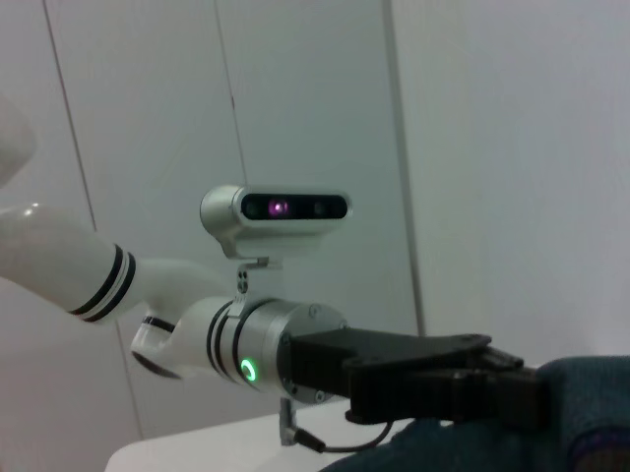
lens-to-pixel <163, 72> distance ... 127 cm
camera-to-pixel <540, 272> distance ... 74 cm
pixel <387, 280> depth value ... 140 cm
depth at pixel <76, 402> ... 150 cm
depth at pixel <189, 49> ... 126 cm
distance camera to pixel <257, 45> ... 125 cm
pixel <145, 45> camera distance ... 126 cm
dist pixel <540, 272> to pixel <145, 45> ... 94 cm
